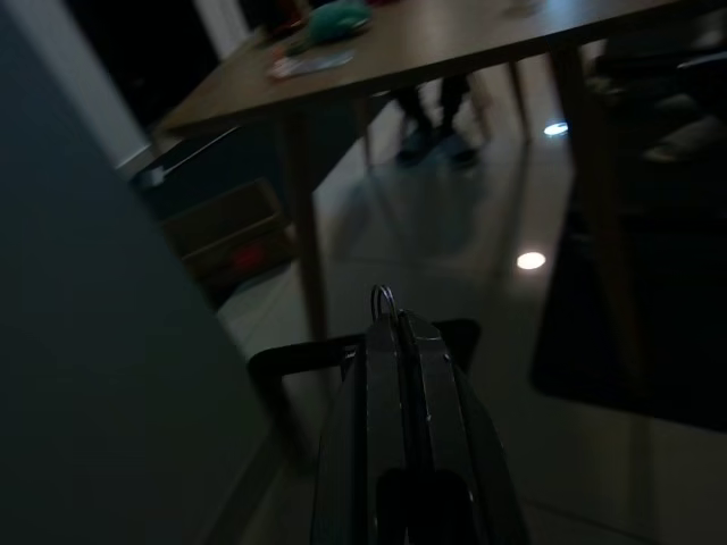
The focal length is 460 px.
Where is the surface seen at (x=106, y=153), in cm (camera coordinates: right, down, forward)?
(-37.0, -17.3, 65.5)

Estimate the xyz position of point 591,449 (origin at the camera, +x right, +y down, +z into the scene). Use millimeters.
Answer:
(441, 338, 868)

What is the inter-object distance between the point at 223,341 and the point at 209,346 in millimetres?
30

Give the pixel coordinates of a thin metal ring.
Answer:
(386, 294)

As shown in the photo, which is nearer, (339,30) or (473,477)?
(473,477)

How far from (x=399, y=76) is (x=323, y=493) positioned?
521mm

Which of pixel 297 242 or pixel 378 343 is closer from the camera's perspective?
pixel 378 343

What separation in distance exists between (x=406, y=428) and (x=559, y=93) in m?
0.671

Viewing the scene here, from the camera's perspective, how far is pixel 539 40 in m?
0.476

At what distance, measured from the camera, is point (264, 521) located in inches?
36.74

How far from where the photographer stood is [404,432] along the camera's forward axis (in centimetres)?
7.3

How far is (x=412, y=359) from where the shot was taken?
88 mm

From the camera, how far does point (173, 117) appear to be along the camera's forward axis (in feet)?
2.091

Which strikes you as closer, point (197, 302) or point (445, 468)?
point (445, 468)

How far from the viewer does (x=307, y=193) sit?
810 mm

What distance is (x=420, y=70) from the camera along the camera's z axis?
0.512m

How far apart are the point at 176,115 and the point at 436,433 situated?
675 millimetres

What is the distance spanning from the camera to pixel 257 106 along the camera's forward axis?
564 millimetres
